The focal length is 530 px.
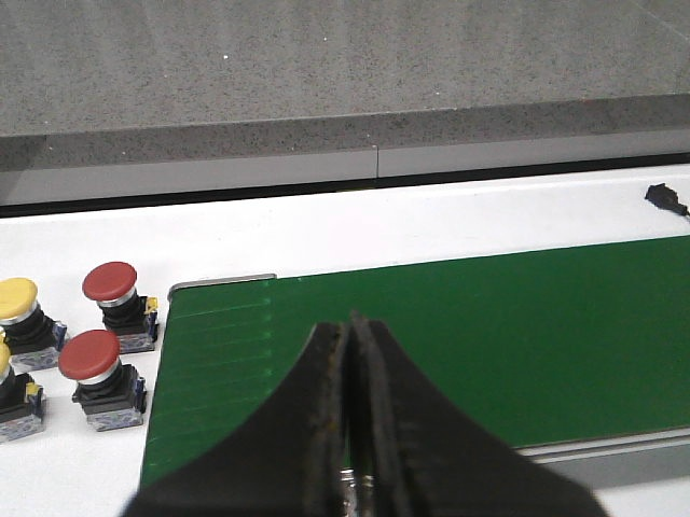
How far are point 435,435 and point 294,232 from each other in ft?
1.539

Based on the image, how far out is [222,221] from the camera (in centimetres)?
55.1

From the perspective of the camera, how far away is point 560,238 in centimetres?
51.8

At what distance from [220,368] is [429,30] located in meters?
0.505

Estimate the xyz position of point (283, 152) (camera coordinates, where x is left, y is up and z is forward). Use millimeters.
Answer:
(65, 85, 543)

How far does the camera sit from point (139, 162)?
539 millimetres

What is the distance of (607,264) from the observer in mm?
397

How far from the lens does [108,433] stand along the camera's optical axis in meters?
0.381

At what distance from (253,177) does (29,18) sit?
0.434 meters

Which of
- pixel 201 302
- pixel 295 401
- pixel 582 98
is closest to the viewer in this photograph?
pixel 295 401

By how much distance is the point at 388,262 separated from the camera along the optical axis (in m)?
0.502

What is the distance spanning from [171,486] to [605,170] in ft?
2.061

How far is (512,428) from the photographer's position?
0.995 ft

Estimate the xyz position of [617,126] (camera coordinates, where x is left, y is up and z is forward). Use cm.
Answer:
(-28.5, 11.3, 55.9)

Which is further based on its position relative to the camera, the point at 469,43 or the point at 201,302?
the point at 469,43

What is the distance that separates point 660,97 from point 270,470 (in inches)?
23.44

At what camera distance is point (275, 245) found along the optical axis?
0.523 m

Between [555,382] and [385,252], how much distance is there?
221 millimetres

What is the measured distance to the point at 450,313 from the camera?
0.367 metres

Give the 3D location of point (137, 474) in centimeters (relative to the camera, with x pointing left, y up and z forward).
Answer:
(14.1, -16.2, 35.9)

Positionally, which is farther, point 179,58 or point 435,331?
point 179,58

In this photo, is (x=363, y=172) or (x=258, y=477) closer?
(x=258, y=477)

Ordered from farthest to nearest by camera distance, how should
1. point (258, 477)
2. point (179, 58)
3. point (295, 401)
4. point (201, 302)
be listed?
1. point (179, 58)
2. point (201, 302)
3. point (295, 401)
4. point (258, 477)
